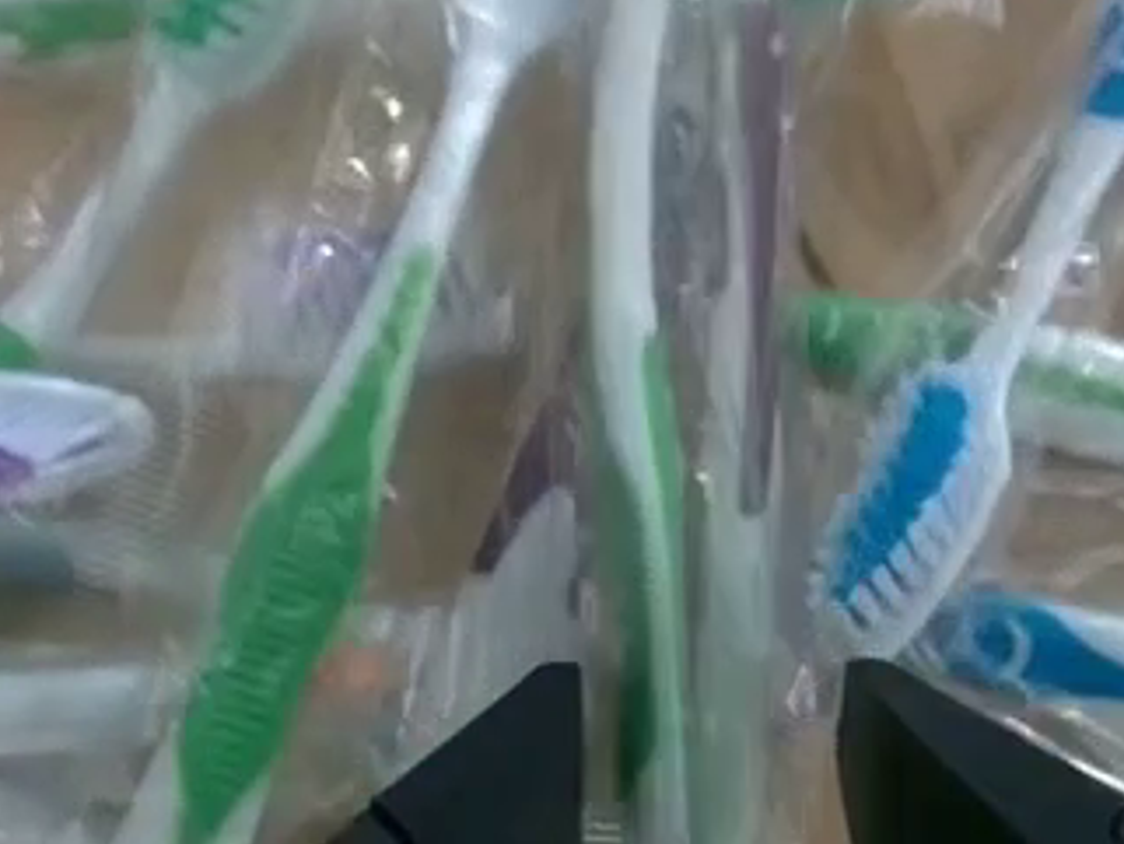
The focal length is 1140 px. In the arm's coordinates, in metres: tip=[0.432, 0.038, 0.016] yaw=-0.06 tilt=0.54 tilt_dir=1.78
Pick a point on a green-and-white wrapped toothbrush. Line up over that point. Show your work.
Green-and-white wrapped toothbrush: at (656, 541)
Going straight down, the gripper lands at: (743, 719)
Error right in the image ≈ -0.007 m
Error up in the image ≈ 0.018 m
Image right, in the arm's axes = (cos(yaw), sin(yaw)) = (cos(-0.06), sin(-0.06)) = (0.998, -0.060)
Image up, in the arm's axes = (-sin(yaw), cos(yaw)) = (0.060, 0.998)
Move = error right × image right + error up × image up = -0.007 × (0.998, -0.060) + 0.018 × (0.060, 0.998) = (-0.006, 0.018) m
Goal = tip + move = (0.432, 0.038) + (-0.006, 0.018) = (0.426, 0.056) m
Distance to move = √((-0.006)² + 0.018²) = 0.019 m
Lined up before moving (within 0.02 m)? 0.019 < 0.02, so yes
